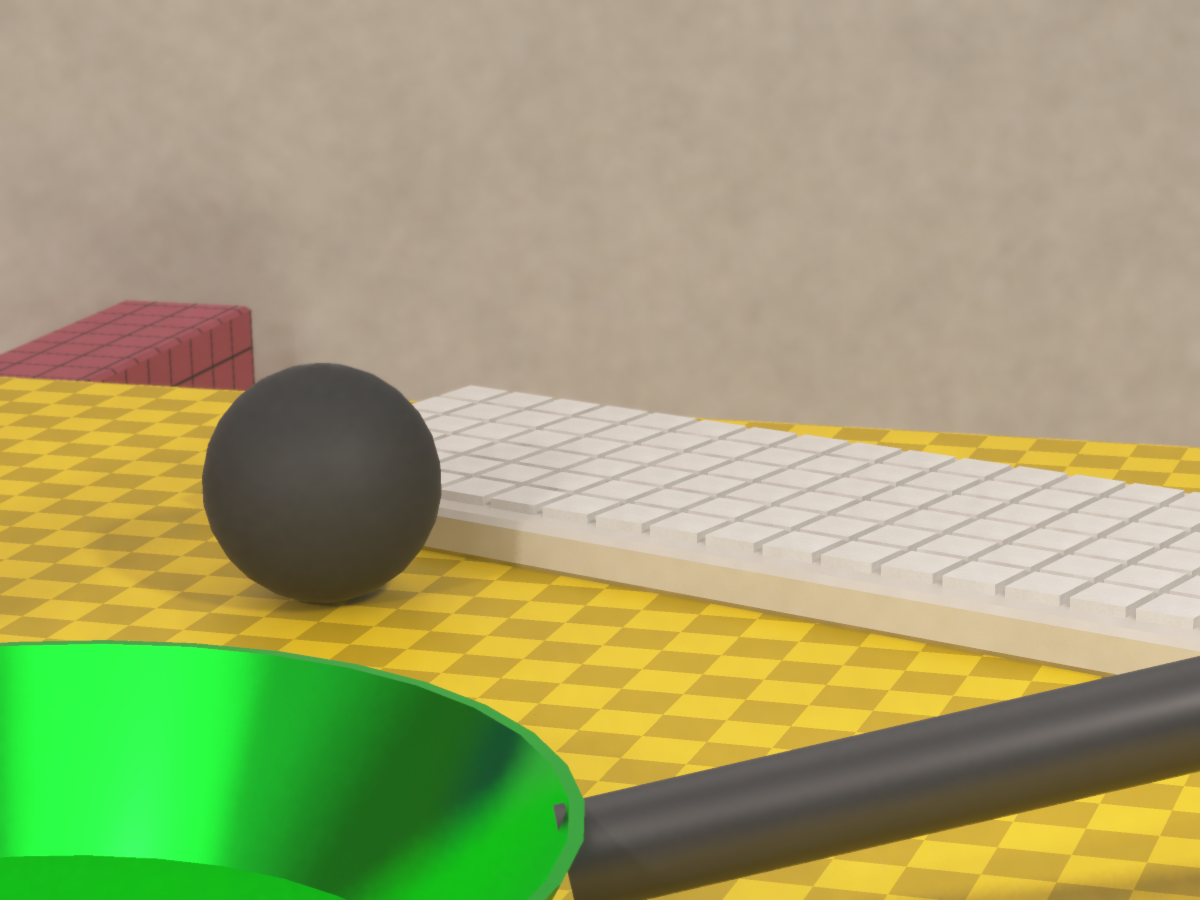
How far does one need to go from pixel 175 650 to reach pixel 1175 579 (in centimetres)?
27.8

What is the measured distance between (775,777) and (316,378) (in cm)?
30.3

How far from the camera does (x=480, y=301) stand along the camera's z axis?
3.028 metres

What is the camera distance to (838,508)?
0.932m

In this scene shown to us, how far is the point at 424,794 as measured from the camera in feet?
2.235

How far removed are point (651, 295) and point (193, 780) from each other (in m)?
2.331

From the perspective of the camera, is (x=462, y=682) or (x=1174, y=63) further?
(x=1174, y=63)

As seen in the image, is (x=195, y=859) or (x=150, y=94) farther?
(x=150, y=94)

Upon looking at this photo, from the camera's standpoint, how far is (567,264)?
3022mm

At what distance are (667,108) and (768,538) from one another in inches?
83.19

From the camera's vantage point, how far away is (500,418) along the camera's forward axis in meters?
1.049

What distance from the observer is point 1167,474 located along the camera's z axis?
1024mm

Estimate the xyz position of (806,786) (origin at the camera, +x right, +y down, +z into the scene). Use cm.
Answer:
(3.9, 6.4, 61.9)

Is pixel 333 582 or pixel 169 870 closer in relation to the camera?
pixel 169 870

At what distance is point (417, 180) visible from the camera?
118.02 inches

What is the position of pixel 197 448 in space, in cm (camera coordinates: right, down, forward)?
(-13.4, -0.1, 108.6)

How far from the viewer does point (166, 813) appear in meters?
0.715

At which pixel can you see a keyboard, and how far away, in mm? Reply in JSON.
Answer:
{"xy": [823, 529], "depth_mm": 909}
